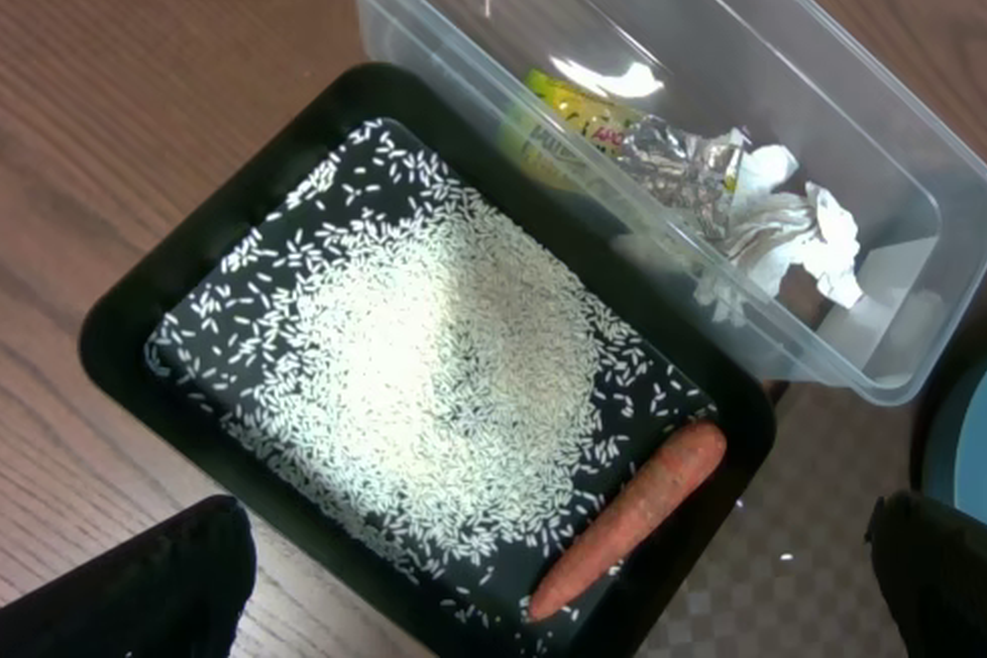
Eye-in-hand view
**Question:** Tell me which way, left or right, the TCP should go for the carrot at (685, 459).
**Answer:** right

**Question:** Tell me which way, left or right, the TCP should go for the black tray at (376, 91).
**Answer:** left

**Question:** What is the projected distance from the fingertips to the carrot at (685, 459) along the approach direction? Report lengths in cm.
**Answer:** 18.4 centimetres

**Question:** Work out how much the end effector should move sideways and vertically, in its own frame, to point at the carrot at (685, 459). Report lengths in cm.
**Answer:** right 6.3 centimetres / down 14.2 centimetres

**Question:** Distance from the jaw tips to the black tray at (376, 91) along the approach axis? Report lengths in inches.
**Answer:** 10.3 inches

